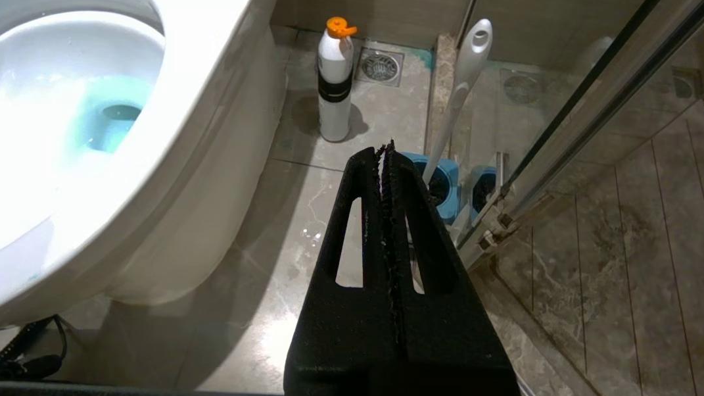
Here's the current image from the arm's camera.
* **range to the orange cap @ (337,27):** 0.634 m
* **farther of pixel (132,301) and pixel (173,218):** pixel (132,301)
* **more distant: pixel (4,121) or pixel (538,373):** pixel (538,373)
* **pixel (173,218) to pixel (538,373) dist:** 0.594 m
